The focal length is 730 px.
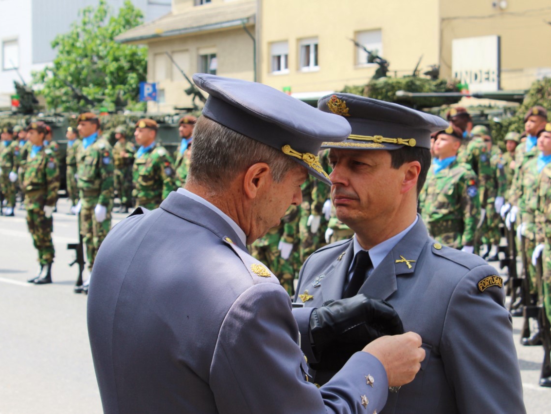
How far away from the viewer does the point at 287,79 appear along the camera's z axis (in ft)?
91.7

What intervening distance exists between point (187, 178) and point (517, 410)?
3.61 feet

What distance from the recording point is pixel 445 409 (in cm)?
201

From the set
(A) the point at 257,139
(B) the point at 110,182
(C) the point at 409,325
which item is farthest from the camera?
(B) the point at 110,182

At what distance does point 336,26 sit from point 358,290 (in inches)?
969

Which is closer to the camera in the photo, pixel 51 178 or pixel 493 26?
pixel 51 178

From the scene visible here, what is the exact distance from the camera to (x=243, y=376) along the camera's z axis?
1502mm

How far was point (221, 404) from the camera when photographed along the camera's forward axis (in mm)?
1524

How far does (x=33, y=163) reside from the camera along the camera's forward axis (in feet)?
33.2

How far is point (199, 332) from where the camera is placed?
153cm

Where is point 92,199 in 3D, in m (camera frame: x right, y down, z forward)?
(-2.42, -0.09, 9.61)

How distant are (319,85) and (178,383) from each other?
2563cm

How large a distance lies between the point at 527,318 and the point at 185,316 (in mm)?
5681

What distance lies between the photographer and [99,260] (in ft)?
5.91

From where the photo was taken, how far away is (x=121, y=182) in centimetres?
1854

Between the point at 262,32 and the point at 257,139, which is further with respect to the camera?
the point at 262,32

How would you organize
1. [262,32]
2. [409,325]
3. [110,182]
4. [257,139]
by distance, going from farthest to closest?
1. [262,32]
2. [110,182]
3. [409,325]
4. [257,139]

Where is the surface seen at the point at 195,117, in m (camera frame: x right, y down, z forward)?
(-1.90, -2.12, 17.24)

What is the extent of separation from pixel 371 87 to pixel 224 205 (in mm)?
15935

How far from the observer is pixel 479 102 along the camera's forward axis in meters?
20.9

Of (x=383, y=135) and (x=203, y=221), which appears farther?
(x=383, y=135)

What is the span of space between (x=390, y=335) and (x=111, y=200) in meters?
8.16

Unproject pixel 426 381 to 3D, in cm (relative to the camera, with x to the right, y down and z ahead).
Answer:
(42, 48, 201)
